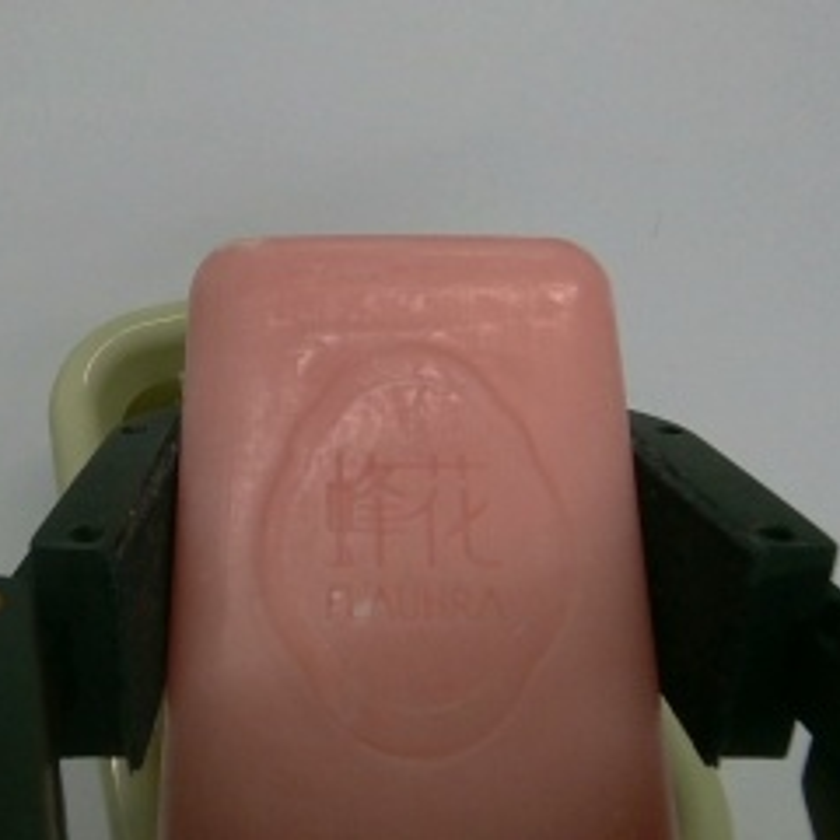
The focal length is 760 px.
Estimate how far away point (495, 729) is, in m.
0.073
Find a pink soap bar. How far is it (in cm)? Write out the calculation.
Pixel: (411, 673)
Edges: (180, 539), (638, 539)
Size in pixels = 638 − 180 = 458 px
Physical size ≈ 4.9 cm
Depth = focal length × physical size / size in pixels = 760 × 4.9 / 458 = 8.1 cm
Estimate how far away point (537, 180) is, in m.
0.202
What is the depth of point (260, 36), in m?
0.227
